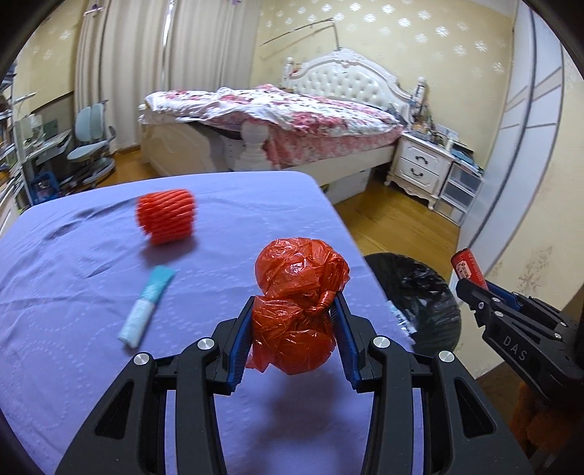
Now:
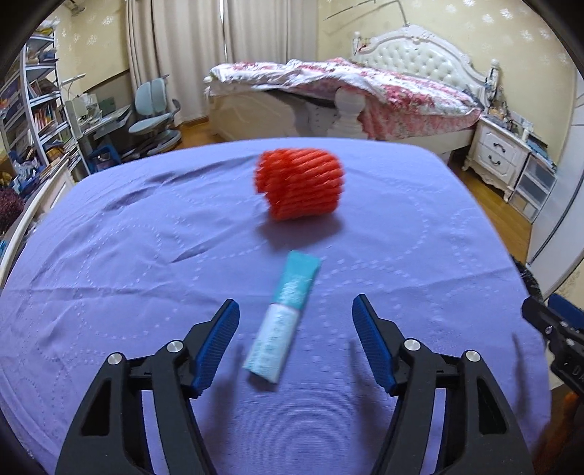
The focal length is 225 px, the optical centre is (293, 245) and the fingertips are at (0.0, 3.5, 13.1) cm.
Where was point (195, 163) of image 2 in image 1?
[109, 201]
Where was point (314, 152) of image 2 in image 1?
[173, 193]
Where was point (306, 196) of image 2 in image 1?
[165, 226]
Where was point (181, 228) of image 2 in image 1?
[95, 253]
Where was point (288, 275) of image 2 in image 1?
[151, 281]
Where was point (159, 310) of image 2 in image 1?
[78, 309]
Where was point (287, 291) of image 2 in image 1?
[147, 291]
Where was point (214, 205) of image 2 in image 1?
[118, 235]
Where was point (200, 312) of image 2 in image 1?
[102, 308]
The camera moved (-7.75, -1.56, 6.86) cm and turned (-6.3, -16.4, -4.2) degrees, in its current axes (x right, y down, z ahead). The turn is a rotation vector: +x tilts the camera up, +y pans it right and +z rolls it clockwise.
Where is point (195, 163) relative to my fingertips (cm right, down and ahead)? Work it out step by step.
Same point in image 1: (109, 201)
Lens distortion: too large to triangulate
Depth ≈ 27.9 cm
Right of the camera ≈ -13.9 cm
Down from the camera ≈ -11.6 cm
Offset = (right, down, depth) − fingertips = (-13.9, -11.6, 27.9) − (0.0, 3.5, 13.1) = (-13.9, -15.1, 14.8) cm
Between the fingers? no
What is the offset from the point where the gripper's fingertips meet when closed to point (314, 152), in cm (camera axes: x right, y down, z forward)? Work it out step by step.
Same point in image 1: (173, 193)
Lens distortion: too large to triangulate
Depth ≈ 17.0 cm
Right of the camera ≈ 1.7 cm
Down from the camera ≈ -7.5 cm
Offset = (right, down, depth) − fingertips = (1.7, -7.5, 17.0) − (0.0, 3.5, 13.1) = (1.7, -11.0, 3.9) cm
Between the fingers? no
